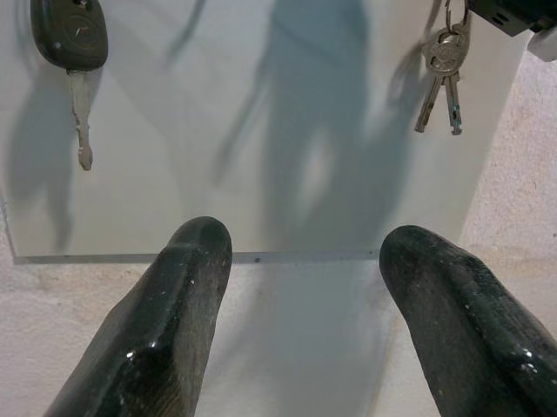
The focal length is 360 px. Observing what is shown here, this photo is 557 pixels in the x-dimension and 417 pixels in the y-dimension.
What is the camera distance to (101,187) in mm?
204

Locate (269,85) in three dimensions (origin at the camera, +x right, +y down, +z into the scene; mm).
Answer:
(-7, -69, 201)

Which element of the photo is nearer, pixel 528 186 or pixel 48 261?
pixel 48 261

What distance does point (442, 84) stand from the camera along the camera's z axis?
207 millimetres

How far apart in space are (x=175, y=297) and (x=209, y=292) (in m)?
0.018

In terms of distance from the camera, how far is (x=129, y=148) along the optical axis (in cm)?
19.8

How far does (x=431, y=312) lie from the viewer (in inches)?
3.06

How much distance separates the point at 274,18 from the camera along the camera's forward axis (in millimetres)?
187

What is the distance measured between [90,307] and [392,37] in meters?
0.256

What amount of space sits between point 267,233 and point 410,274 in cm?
15.9

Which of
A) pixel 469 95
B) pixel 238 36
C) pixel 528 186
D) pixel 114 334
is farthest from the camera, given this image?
pixel 528 186

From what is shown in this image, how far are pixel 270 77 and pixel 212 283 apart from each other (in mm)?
146

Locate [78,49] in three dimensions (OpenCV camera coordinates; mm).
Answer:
(-90, -69, 156)

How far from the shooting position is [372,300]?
293 mm

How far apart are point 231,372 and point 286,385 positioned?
5.4cm

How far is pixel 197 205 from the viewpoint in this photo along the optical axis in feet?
0.728

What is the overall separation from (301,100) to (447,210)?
5.62 inches

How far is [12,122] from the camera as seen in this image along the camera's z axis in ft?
0.597

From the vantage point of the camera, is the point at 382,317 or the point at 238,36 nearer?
the point at 238,36

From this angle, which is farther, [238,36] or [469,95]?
[469,95]

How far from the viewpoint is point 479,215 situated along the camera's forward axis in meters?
0.277

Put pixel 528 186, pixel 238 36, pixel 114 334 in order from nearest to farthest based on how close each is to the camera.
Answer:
pixel 114 334, pixel 238 36, pixel 528 186

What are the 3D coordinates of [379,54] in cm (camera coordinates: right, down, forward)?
(5.6, -8.9, 20.6)
